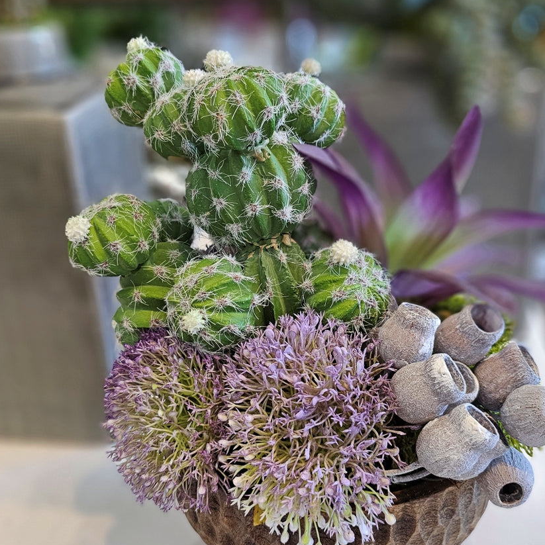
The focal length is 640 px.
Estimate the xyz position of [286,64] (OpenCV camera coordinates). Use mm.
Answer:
(18, -275, 853)

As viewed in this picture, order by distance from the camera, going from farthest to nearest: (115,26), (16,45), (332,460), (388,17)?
(115,26), (388,17), (16,45), (332,460)

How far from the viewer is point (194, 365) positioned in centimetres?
33

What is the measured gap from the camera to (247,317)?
1.04 ft

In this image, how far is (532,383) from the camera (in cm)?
32

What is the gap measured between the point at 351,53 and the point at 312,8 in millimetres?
238

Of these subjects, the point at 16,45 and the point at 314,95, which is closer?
the point at 314,95

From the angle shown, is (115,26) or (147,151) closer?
(147,151)

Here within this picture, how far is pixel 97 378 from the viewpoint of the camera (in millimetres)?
569

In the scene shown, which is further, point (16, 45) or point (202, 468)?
point (16, 45)

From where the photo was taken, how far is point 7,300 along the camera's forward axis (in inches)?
21.8

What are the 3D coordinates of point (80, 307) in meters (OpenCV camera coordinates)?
(-0.16, 0.03, 0.54)

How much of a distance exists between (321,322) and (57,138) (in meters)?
0.27

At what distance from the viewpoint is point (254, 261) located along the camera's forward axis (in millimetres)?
333

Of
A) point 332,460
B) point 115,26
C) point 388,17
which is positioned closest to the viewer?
point 332,460

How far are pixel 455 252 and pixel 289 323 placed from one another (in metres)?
0.17

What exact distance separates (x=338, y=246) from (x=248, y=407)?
0.09 meters

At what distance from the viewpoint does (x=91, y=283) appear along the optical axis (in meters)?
0.53

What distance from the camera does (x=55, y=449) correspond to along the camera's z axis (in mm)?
584

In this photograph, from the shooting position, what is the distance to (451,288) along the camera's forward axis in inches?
15.2

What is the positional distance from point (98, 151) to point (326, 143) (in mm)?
256

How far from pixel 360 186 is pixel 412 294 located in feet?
0.24

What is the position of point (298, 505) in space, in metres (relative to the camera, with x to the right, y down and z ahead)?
(0.01, 0.11, 0.29)
